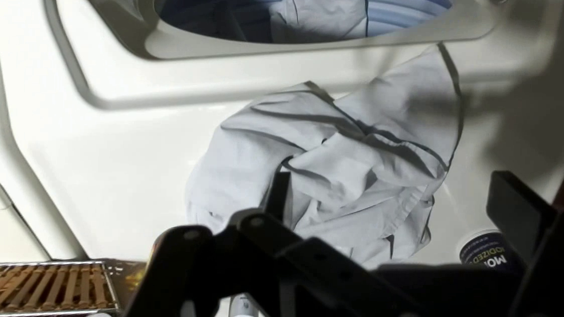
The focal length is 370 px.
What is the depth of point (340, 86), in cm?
40.9
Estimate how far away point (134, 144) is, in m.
0.42
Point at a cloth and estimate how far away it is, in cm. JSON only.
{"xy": [369, 142], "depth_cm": 37.5}
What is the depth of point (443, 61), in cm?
39.9
